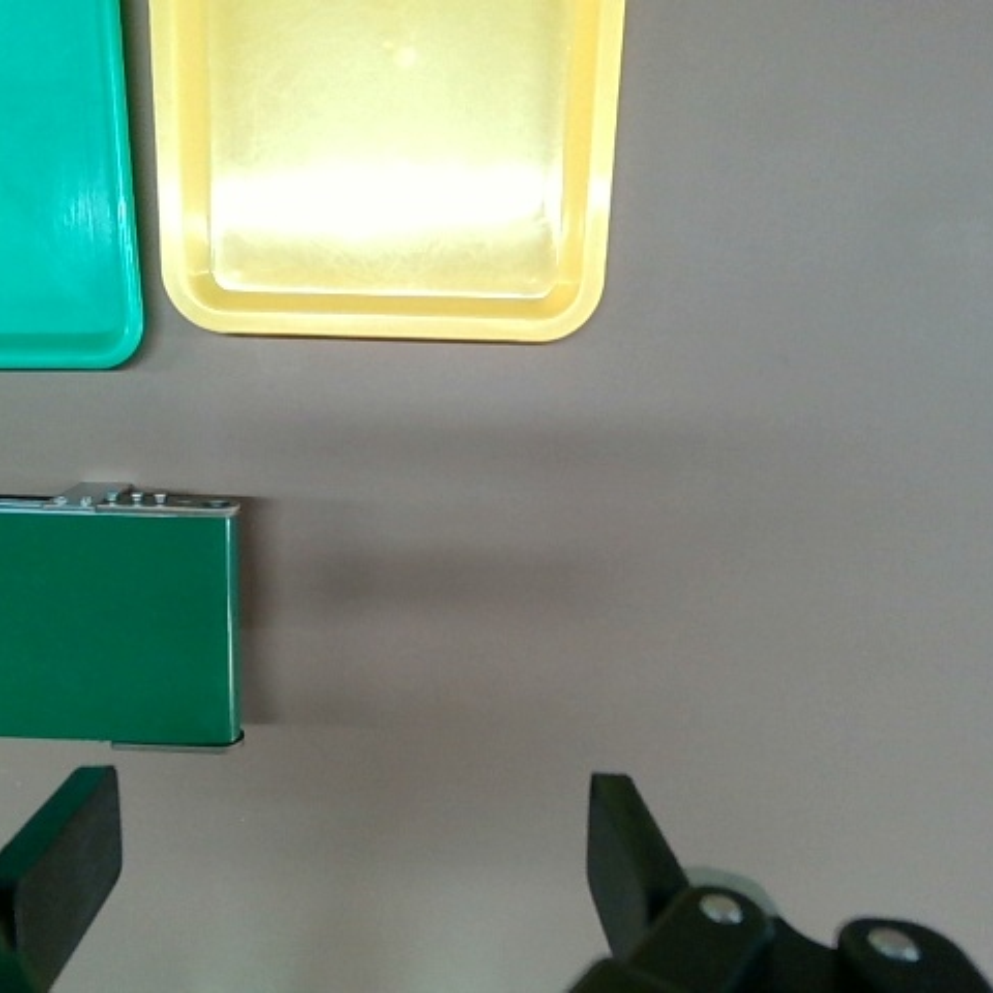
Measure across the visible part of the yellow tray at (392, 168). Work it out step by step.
Physical size: about 26.4 cm
Opposite edges: (158, 171), (611, 171)
Apparent size = 611 - 158 = 453 px
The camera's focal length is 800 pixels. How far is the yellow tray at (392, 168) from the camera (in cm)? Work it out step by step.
Distance = focal length * physical size / apparent size = 800 * 26.4 / 453 = 46.6 cm
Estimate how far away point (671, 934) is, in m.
0.100
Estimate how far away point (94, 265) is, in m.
0.499
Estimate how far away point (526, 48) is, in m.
0.469
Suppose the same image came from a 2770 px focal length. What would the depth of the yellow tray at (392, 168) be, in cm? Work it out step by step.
Distance = focal length * physical size / apparent size = 2770 * 26.4 / 453 = 161.4 cm
